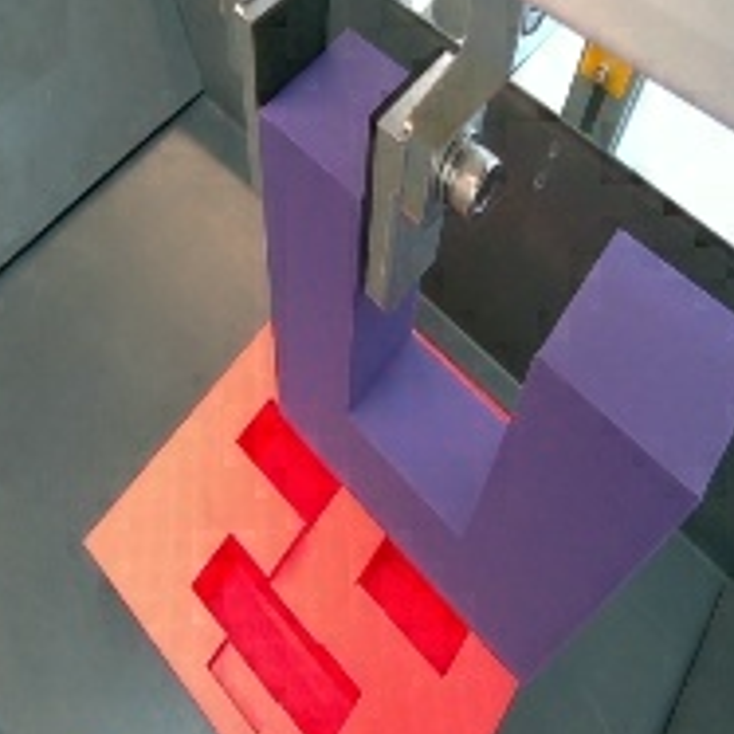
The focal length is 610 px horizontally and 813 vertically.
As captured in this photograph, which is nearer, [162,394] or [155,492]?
[155,492]

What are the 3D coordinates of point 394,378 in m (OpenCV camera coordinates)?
(0.008, 0.003, 0.189)

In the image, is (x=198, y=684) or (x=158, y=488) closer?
(x=198, y=684)

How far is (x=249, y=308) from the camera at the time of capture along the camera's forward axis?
1.631ft

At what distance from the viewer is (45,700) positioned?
370 mm

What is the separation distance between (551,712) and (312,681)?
15.2 cm

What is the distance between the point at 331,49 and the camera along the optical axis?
0.473ft

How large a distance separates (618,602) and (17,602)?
0.403 meters

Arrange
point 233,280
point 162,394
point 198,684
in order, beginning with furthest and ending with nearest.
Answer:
point 233,280 > point 162,394 > point 198,684

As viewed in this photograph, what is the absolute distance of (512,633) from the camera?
0.179 meters

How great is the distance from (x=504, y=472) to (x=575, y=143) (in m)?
0.286

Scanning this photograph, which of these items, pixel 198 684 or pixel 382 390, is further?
pixel 198 684

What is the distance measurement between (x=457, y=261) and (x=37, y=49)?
0.382 meters

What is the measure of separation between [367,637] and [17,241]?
1.249ft

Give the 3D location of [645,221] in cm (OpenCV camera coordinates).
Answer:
(16.2, -6.4, 37.3)

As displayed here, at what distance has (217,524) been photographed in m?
0.370

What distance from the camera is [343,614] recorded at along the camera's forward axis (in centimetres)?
35.8

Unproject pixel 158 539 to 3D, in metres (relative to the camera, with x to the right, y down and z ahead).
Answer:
(-0.126, 0.079, 0.363)

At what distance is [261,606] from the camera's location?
0.396 m

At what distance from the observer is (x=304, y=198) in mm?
140

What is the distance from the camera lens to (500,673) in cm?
35.3

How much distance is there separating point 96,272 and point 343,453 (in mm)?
380

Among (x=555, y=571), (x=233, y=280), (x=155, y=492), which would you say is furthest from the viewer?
(x=233, y=280)
